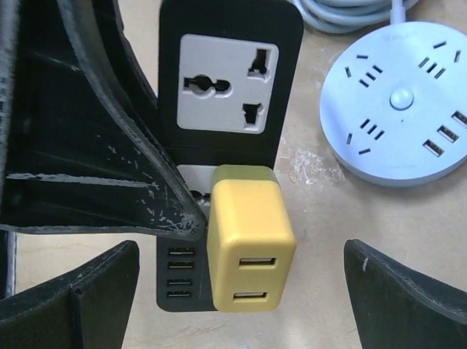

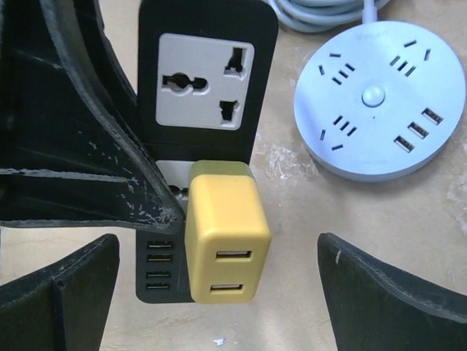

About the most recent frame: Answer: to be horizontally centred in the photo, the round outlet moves left.
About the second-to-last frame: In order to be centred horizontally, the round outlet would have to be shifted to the left.
